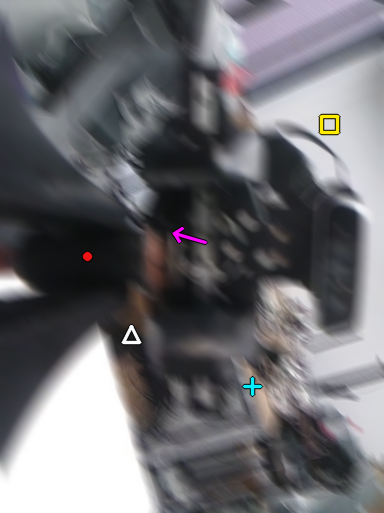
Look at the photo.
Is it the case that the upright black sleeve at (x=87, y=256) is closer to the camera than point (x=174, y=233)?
Yes.

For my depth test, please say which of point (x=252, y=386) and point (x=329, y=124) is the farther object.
Point (x=329, y=124).

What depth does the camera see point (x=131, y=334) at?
2.10 metres.

